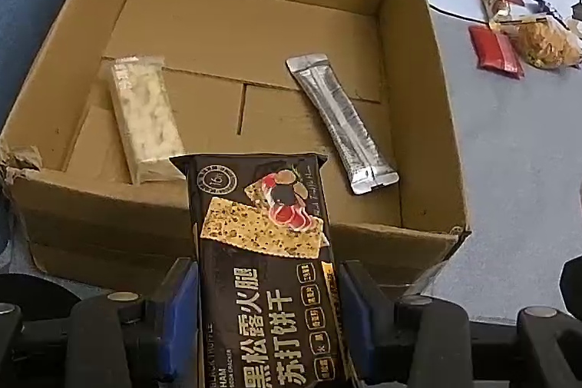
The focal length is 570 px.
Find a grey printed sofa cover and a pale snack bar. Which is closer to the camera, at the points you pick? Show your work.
Grey printed sofa cover: at (534, 144), depth: about 54.4 cm
Pale snack bar: at (144, 117), depth: about 42.4 cm
Compare the depths: 42.4 < 54.4
Answer: pale snack bar
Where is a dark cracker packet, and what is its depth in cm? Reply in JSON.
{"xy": [269, 275], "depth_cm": 14.7}
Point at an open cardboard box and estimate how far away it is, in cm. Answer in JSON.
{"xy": [427, 52], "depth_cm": 43.8}
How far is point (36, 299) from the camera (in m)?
0.365
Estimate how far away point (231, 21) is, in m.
0.557
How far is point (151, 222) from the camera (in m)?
0.314
